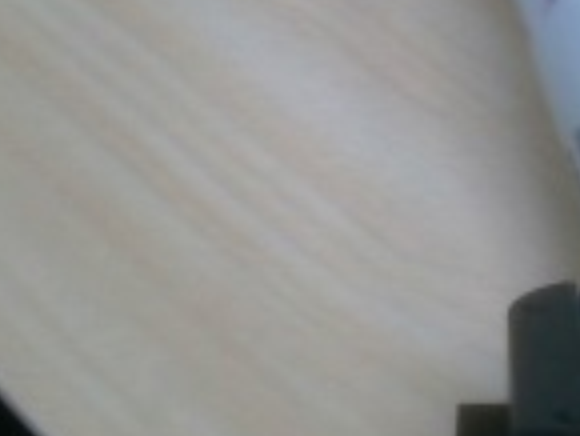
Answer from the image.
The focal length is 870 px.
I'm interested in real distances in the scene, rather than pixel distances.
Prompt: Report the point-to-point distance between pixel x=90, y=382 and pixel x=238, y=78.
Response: around 54mm

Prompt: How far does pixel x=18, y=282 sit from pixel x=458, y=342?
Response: around 69mm

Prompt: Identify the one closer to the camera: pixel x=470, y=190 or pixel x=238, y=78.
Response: pixel x=470, y=190

